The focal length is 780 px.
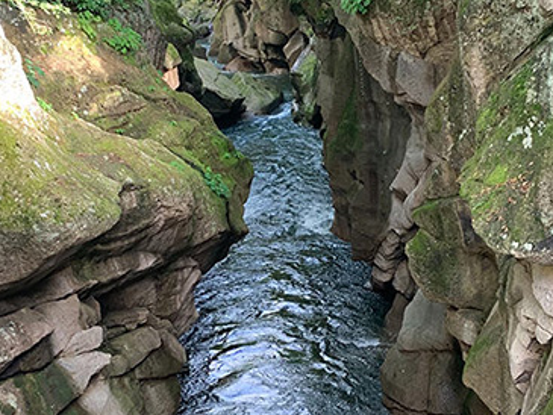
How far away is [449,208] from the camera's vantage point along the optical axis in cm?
1262

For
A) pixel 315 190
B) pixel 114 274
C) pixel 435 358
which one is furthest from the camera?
pixel 315 190

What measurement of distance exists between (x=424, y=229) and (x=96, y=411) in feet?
20.0

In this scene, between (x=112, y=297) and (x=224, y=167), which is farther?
(x=224, y=167)

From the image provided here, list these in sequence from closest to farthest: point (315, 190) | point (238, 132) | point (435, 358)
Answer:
1. point (435, 358)
2. point (315, 190)
3. point (238, 132)

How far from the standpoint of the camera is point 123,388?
36.0ft

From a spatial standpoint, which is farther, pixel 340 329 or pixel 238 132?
pixel 238 132

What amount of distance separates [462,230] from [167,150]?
5031 mm

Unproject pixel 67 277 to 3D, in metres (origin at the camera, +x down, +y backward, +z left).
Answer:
(0.95, -10.56, 2.80)

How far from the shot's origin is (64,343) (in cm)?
1027

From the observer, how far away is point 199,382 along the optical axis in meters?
15.7

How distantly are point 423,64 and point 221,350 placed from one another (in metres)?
7.33

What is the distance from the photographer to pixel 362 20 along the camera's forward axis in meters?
14.8

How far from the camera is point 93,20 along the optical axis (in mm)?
15088

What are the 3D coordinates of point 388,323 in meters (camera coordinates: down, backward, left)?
(2.63, -17.54, -2.54)

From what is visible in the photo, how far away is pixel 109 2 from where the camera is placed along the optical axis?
15571 millimetres

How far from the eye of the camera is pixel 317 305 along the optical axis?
18.6 m

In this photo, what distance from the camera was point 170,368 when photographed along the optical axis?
12439mm

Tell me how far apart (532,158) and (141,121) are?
7490mm

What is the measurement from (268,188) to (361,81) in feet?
23.8

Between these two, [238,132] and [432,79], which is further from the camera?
[238,132]

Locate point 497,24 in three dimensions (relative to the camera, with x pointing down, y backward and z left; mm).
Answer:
(-2463, -10570, -2989)

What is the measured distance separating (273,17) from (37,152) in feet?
105
